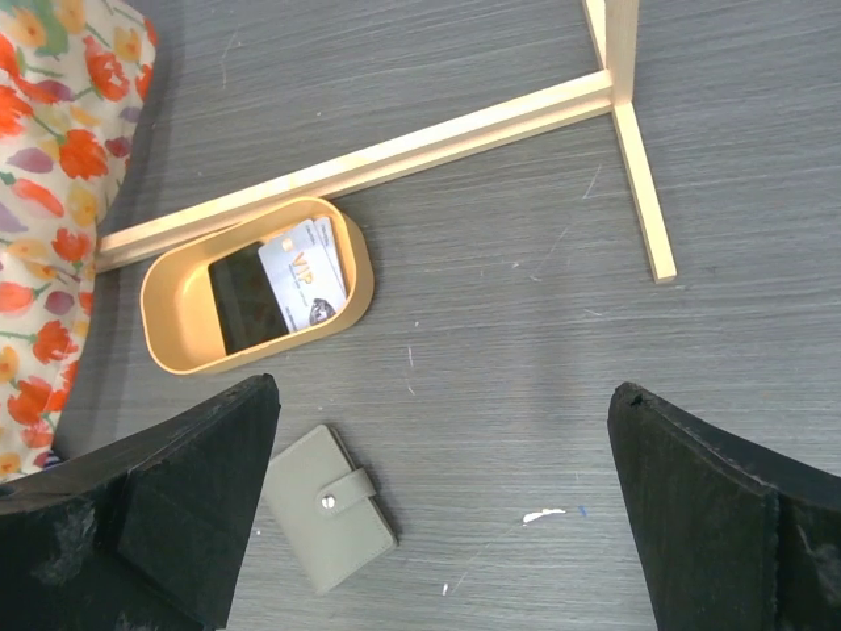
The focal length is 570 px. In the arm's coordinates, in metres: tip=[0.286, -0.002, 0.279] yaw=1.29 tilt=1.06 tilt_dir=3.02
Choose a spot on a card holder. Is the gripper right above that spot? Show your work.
Card holder: pixel (317, 492)
Going straight down, the gripper lands at: (547, 407)
Error right in the image ≈ -0.171 m
Error up in the image ≈ -0.063 m
Image right, in the arm's axes = (cos(yaw), sin(yaw)) = (cos(1.29), sin(1.29)) = (0.277, 0.961)
Image up, in the arm's axes = (-sin(yaw), cos(yaw)) = (-0.961, 0.277)
Move = error right × image right + error up × image up = -0.171 × (0.277, 0.961) + (-0.063) × (-0.961, 0.277) = (0.013, -0.182) m
Goal = tip + move = (0.286, -0.002) + (0.013, -0.182) = (0.299, -0.184) m
Length of the move = √(0.013² + (-0.182)²) = 0.182 m
Lined up (within 0.02 m)? 0.182 ≥ 0.02, so no
